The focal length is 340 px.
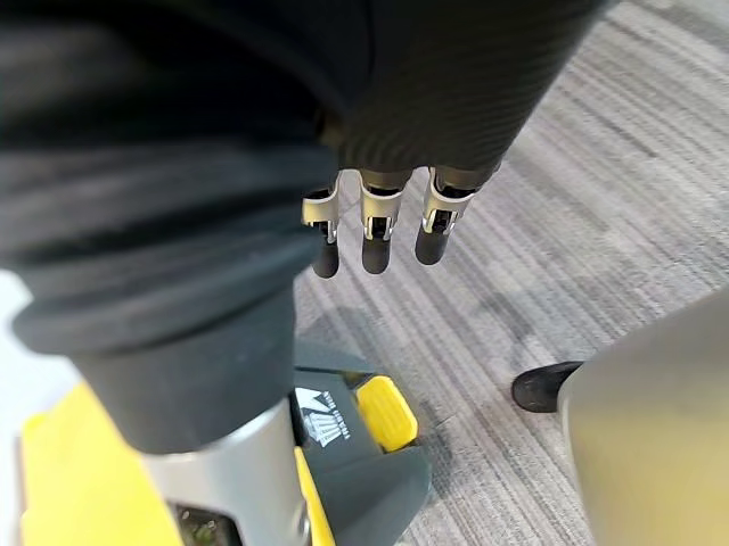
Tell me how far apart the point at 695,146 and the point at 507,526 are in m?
0.62

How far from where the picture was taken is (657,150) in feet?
1.69

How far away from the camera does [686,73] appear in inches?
20.30

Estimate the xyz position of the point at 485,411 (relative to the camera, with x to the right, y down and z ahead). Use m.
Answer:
(0.201, 0.192, 0.529)

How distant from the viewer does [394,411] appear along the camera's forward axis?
54.2 centimetres

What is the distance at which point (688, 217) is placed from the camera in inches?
18.95

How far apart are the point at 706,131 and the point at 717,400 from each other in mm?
600

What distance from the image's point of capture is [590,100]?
1.858 feet

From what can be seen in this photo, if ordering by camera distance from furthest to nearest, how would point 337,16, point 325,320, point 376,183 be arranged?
1. point 325,320
2. point 376,183
3. point 337,16

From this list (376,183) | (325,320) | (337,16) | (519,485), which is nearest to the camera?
(337,16)

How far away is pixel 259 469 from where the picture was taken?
0.203 feet

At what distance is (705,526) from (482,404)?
17.26 inches

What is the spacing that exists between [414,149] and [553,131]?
0.64 meters

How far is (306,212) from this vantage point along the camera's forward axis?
13.5cm

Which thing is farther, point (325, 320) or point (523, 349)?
point (325, 320)

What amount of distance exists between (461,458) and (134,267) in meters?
0.59

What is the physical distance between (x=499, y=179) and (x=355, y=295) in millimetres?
330

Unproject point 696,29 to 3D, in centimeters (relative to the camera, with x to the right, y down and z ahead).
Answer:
(54.5, -41.4, 52.0)

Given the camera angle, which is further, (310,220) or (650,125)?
(650,125)

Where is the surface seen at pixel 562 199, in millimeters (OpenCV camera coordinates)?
(333, -141, 551)

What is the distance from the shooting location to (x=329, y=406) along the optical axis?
424mm

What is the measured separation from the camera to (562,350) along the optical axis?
50.6 centimetres

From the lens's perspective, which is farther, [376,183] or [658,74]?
[658,74]
